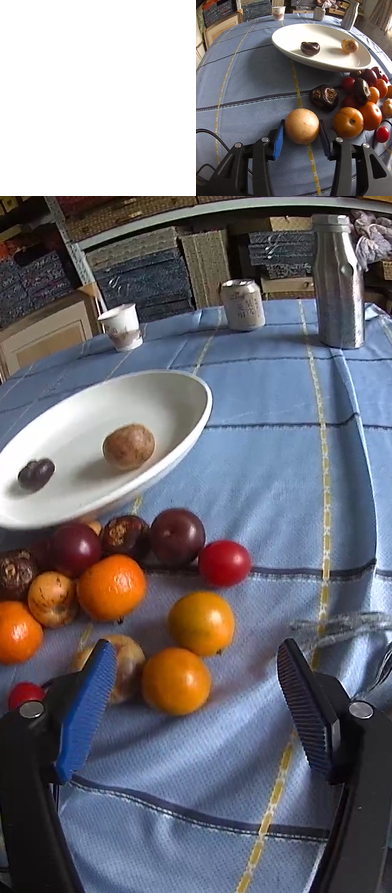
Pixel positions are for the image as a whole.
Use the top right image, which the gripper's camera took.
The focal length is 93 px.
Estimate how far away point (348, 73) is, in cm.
18.9
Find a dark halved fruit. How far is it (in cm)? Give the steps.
Location: (323, 97)
Edges: (310, 90), (337, 103)
Apparent size = sqrt((337 - 310)**2 + (103 - 90)**2) = 30 px
Actual size ~ 4.5 cm
Distance = focal length * actual size / apparent size = 93 * 4.5 / 30 = 13.9 cm
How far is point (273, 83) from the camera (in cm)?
15.7
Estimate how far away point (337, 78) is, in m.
0.18
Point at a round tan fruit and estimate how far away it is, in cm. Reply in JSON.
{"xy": [302, 126], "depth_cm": 9.7}
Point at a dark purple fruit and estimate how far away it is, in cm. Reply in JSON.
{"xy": [310, 48], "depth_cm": 15.9}
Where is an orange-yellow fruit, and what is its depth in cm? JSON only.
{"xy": [348, 124], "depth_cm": 10.2}
